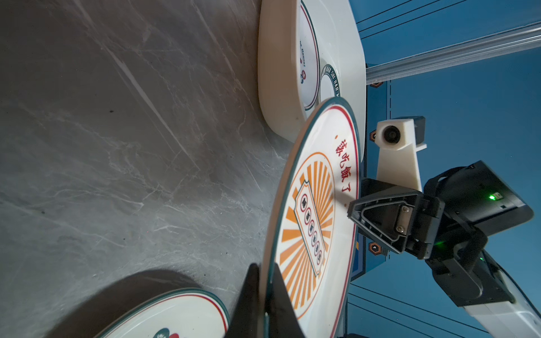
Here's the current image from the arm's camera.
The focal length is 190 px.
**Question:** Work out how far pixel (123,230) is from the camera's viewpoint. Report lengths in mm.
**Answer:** Approximately 171 millimeters

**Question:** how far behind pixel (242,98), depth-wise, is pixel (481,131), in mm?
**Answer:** Approximately 266 millimeters

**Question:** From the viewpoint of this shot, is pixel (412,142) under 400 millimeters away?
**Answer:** Yes

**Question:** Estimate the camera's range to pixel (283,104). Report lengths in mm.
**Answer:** Approximately 266 millimeters

